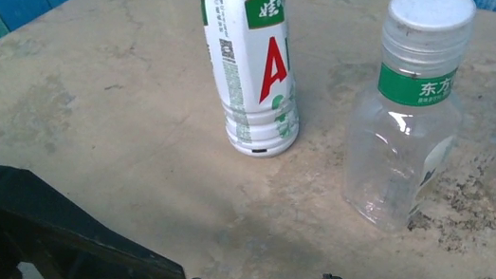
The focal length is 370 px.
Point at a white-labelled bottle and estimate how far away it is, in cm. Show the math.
Pixel: (247, 51)
Opposite edges: (209, 54), (288, 45)
Apparent span = √((288 − 209)² + (54 − 45)²) = 80 px
Real span ≈ 5.6 cm
Distance = focal length × real span / apparent span = 370 × 5.6 / 80 = 25.9 cm
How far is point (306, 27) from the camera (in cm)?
46.7
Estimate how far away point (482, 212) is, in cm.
28.1
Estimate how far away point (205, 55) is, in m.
0.453
